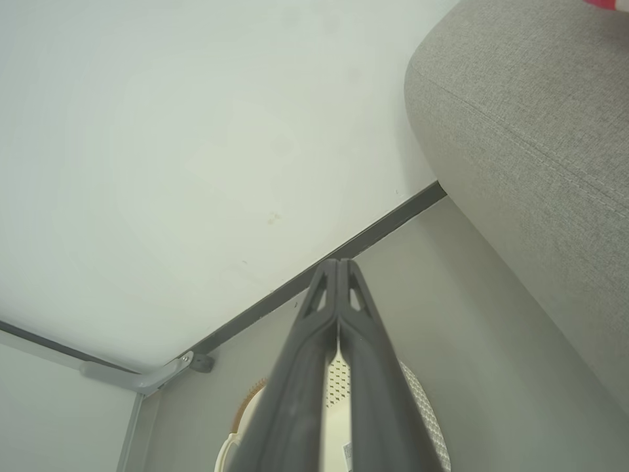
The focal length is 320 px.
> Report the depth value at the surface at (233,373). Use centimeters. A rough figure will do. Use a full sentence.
The camera sees the surface at (233,373) at a depth of 82 cm.
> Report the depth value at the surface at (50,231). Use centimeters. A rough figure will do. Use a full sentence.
The camera sees the surface at (50,231) at a depth of 67 cm.
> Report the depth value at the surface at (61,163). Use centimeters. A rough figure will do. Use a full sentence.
The camera sees the surface at (61,163) at a depth of 59 cm.
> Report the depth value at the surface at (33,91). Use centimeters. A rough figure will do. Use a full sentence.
The camera sees the surface at (33,91) at a depth of 52 cm.
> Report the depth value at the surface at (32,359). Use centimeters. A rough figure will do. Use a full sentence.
The camera sees the surface at (32,359) at a depth of 80 cm.
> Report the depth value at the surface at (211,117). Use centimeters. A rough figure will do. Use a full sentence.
The camera sees the surface at (211,117) at a depth of 56 cm.
